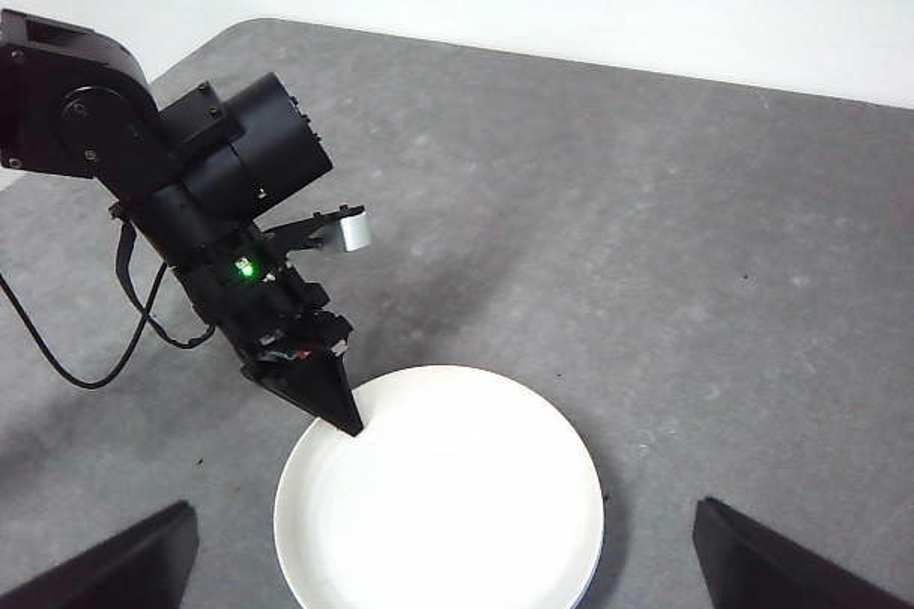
side offset the thin blue plate at (441, 519): 3 mm to the left.
